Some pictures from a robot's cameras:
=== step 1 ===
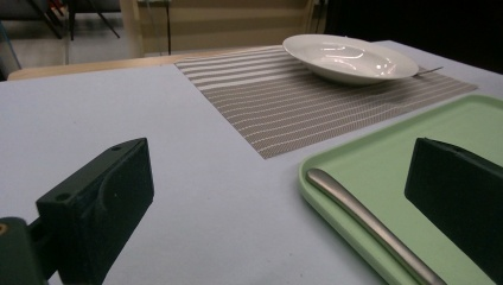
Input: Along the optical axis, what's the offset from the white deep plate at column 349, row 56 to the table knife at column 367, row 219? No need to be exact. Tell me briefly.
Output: Estimated -0.30 metres.
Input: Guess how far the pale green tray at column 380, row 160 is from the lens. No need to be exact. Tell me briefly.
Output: 0.24 metres or so.
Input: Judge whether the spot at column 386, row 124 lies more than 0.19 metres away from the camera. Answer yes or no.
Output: yes
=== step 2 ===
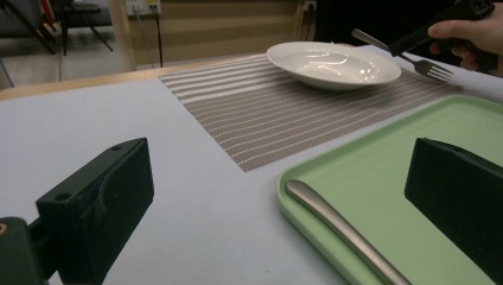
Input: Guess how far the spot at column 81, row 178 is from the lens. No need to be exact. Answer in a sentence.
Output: I'd say 0.06 metres.
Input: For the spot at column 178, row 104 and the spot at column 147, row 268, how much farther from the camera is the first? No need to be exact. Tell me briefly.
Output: Roughly 0.18 metres.
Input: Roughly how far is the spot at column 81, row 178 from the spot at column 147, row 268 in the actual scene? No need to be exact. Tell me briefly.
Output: Somewhere around 0.12 metres.
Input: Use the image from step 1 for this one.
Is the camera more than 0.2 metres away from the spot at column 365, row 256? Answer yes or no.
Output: no
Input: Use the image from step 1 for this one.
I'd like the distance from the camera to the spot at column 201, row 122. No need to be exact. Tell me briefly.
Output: Maybe 0.28 metres.
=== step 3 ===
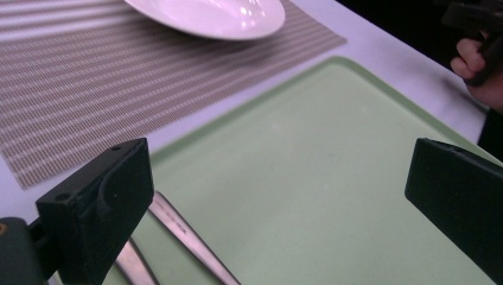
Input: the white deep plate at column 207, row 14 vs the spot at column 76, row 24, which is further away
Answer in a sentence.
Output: That would be the white deep plate at column 207, row 14.
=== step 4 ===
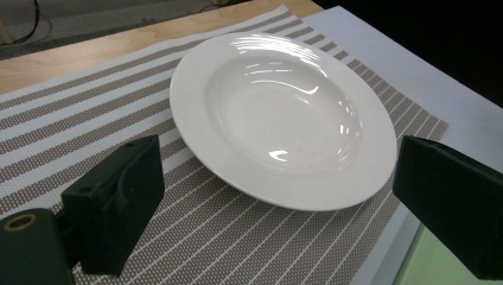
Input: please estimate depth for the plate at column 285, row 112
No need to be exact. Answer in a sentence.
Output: The camera is 0.27 metres from the plate at column 285, row 112.
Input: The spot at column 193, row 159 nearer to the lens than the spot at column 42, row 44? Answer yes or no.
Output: yes
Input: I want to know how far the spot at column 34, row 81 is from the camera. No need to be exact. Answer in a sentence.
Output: Its depth is about 0.25 metres.
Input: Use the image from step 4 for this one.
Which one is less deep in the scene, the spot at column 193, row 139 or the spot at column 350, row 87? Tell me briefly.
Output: Should be the spot at column 193, row 139.
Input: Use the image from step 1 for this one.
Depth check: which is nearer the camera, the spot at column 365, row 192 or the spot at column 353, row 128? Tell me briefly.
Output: the spot at column 365, row 192
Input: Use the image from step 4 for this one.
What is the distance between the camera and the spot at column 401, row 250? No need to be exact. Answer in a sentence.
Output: Its depth is about 0.21 metres.
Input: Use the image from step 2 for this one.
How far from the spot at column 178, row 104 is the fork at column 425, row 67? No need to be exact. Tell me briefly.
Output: 0.43 metres
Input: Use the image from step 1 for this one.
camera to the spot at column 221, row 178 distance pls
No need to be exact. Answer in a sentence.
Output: It's about 0.21 metres away.
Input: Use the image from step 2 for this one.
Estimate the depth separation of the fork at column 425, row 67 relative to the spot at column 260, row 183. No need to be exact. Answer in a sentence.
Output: It's 0.24 metres farther away.
